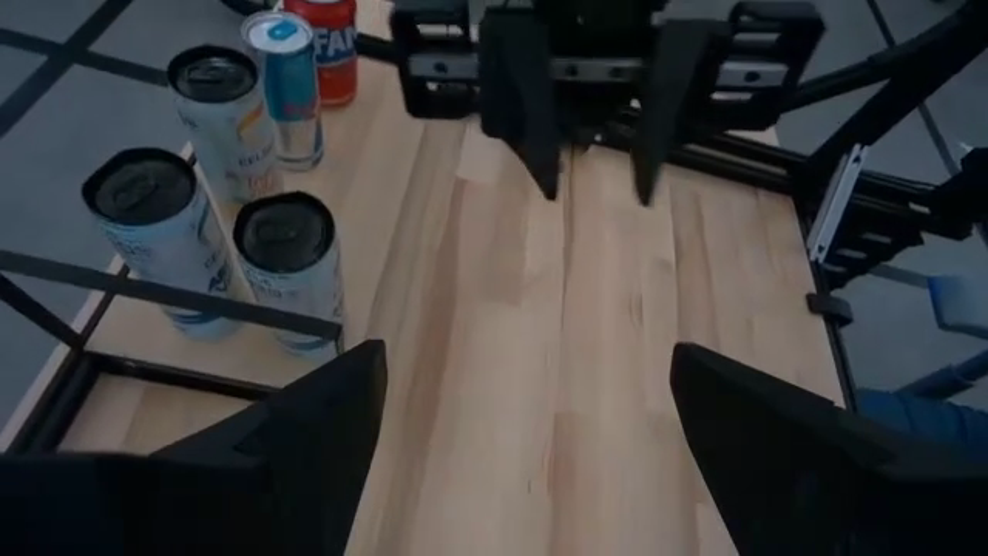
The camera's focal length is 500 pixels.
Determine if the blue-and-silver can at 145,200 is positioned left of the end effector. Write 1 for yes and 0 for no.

1

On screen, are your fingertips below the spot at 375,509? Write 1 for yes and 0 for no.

0

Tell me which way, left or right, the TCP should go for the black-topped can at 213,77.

left

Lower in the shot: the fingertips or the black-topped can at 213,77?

the fingertips

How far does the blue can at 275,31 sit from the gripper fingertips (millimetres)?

391

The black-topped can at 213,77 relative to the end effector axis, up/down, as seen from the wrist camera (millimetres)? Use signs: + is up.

71

